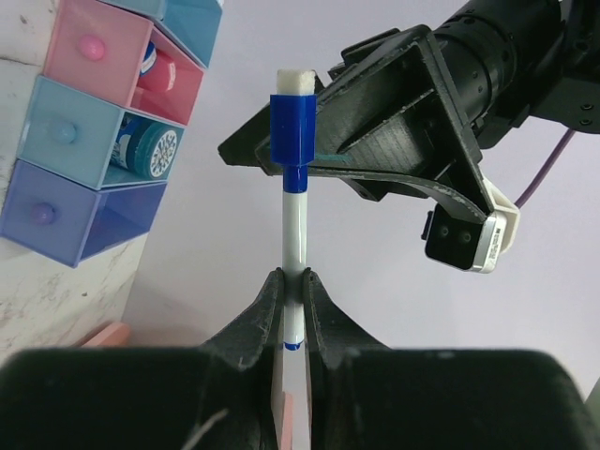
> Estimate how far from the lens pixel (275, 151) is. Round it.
The camera is 12 cm from pixel (275, 151).
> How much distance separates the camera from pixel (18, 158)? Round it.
Somewhere near 31 cm.
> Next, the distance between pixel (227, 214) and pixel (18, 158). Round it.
Looks like 39 cm.
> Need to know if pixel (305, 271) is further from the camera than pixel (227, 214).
Nope.
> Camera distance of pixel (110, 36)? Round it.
Pixel (110, 36) sits about 30 cm away.
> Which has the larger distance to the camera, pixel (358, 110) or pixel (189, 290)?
That's pixel (189, 290).
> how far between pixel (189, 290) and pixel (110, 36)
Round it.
~50 cm
